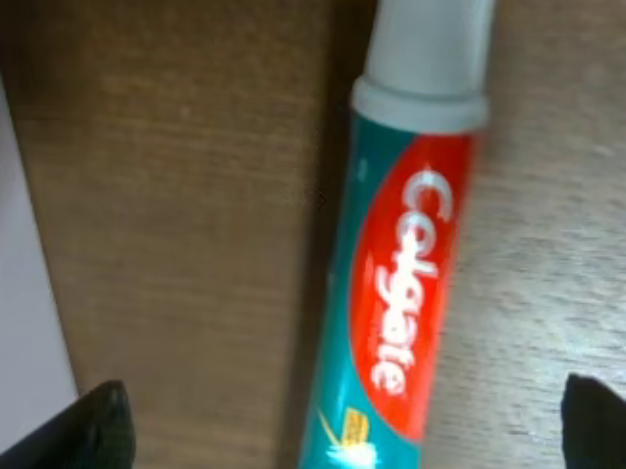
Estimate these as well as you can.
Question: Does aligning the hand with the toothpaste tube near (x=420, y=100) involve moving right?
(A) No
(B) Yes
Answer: B

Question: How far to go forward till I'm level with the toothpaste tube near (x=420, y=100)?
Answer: 19 mm.

